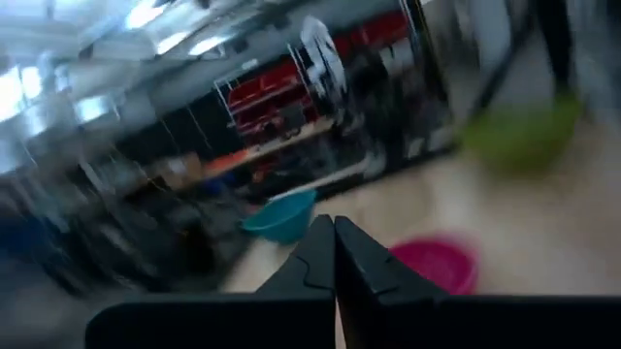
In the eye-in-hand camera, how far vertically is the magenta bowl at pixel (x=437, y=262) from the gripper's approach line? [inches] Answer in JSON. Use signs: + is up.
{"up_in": -6.1}

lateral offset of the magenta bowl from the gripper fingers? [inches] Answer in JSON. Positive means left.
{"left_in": -5.1}

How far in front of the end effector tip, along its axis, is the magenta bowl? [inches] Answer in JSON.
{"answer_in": 8.0}

